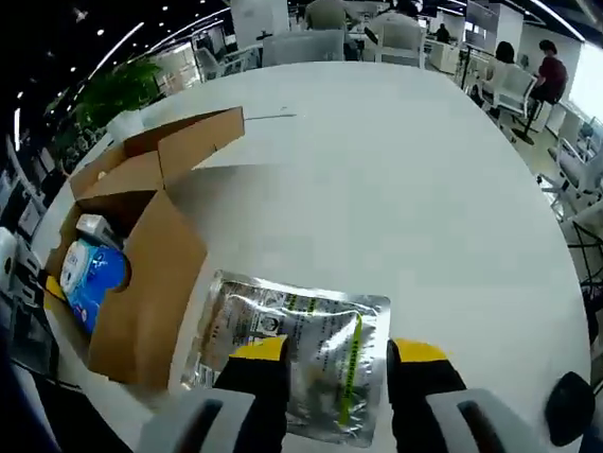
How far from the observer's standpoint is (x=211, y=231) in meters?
0.24

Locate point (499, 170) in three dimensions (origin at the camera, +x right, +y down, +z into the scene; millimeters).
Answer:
(309, -98, 242)

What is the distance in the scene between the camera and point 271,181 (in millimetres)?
278

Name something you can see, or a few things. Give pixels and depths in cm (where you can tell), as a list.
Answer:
- green plant [119,88]
- white desk [420,184]: 24.1 cm

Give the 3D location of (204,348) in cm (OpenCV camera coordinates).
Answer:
(-9.0, 10.4, 16.2)

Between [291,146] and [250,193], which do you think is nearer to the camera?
[250,193]

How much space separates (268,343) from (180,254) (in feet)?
0.44

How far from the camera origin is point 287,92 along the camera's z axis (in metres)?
0.51

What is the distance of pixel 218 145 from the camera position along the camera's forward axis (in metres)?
0.22

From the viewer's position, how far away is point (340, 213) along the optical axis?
22.9cm

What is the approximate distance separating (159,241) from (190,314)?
7.7cm

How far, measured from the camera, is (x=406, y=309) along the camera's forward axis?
0.514ft

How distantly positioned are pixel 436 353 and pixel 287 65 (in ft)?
3.51

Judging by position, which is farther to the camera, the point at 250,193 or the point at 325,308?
the point at 250,193

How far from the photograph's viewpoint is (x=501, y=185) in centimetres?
22.3

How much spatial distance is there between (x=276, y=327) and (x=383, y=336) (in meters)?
0.09

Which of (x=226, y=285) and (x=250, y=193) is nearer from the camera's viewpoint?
(x=226, y=285)

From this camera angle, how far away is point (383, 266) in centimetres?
18.4
